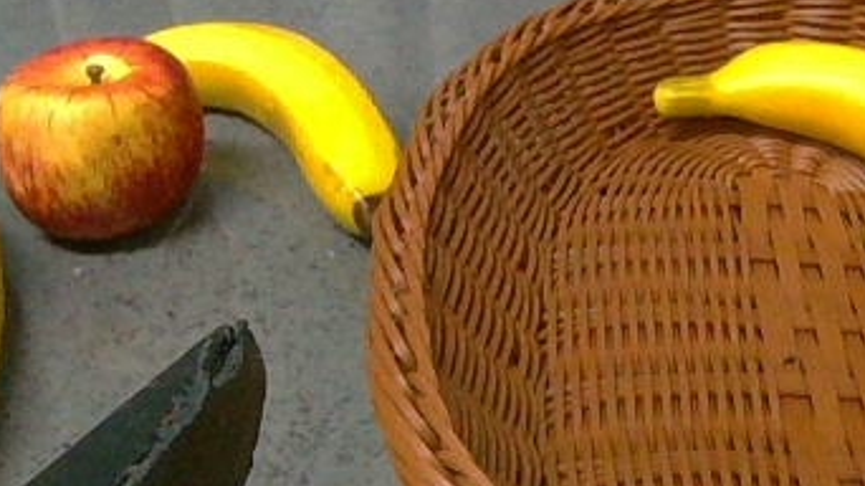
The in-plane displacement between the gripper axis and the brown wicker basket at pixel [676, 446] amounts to 2.4 cm to the right and 14.9 cm down.
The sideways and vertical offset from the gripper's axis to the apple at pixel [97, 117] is 16.7 cm to the left and 10.2 cm down.
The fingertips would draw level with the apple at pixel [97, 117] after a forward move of 22.2 cm.
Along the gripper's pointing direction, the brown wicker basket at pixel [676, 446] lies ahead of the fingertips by 12.0 cm.
